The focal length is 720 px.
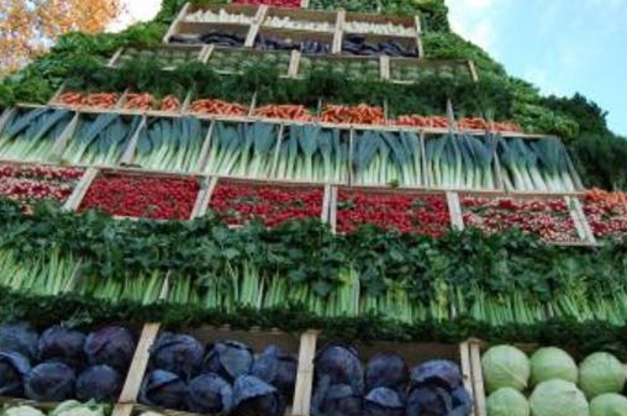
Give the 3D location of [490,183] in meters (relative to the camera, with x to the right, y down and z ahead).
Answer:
(1.61, -0.22, 6.53)

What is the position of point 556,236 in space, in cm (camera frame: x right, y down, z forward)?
(189, 22, 560)

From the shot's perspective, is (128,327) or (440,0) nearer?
(128,327)

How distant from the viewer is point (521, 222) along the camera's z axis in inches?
229

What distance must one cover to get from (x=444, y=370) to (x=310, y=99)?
4252 millimetres

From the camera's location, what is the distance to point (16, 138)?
273 inches

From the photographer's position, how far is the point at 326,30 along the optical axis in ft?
32.5

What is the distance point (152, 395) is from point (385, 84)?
15.7 feet

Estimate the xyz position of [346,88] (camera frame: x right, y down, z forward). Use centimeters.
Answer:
(35, -128, 770)

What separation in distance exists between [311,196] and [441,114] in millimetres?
2276

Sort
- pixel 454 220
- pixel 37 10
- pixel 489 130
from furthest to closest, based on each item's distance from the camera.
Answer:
pixel 37 10 → pixel 489 130 → pixel 454 220

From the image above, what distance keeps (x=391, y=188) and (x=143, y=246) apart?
2258 mm

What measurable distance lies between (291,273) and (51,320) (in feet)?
5.04

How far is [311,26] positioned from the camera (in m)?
10.3

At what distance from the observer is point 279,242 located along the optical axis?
204 inches

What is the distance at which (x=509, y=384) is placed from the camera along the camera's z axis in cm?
424

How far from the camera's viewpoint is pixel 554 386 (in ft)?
13.4

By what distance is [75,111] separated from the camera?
7214mm

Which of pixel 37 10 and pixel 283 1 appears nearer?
pixel 283 1

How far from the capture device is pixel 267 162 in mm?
6709

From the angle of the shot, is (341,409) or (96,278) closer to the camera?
(341,409)

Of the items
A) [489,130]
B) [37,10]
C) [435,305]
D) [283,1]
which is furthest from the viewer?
[37,10]

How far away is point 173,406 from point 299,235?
1549mm
